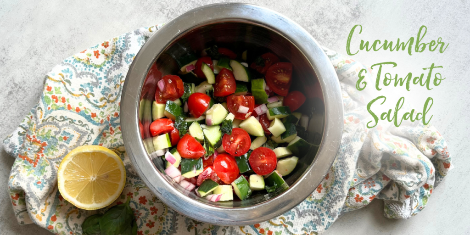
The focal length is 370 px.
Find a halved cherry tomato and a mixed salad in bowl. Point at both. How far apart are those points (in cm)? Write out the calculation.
Halved cherry tomato: pixel (279, 78), depth ≈ 31.6 cm
Mixed salad in bowl: pixel (229, 123), depth ≈ 31.3 cm
Offset across the image ≈ 5.7 cm
Depth offset = 31.6 − 31.3 = 0.3 cm
Straight-line distance = √(offset across the image² + depth offset²) = √(5.7² + 0.3²) = 5.7 cm
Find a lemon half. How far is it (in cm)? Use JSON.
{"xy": [91, 177], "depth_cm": 33.2}
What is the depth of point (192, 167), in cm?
30.1
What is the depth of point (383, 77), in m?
0.386
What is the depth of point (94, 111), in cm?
35.5
